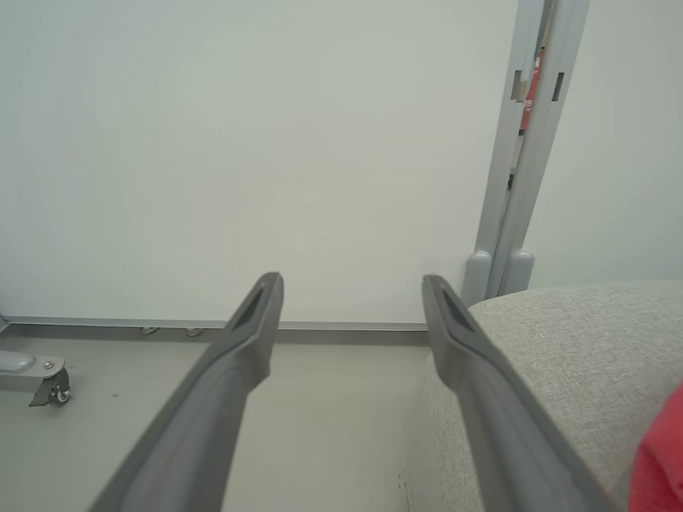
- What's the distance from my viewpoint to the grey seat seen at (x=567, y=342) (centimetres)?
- The depth is 25.0 centimetres.
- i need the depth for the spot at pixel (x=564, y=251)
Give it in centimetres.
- Around 58.1 centimetres.
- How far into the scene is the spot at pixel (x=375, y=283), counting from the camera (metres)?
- I'd say 0.643 metres.
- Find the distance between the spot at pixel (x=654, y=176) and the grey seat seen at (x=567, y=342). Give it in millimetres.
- About 430 millimetres apart.
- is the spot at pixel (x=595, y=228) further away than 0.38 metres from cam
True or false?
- true
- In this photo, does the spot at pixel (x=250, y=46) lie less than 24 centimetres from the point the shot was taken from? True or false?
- false
